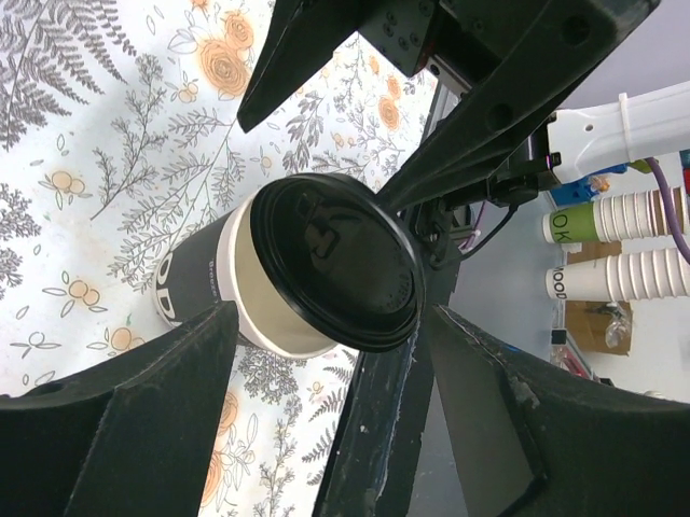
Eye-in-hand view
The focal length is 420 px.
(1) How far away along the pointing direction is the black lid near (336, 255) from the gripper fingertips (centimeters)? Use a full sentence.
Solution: The remaining forward travel before the fingers are even with the black lid near (336, 255) is 3 cm.
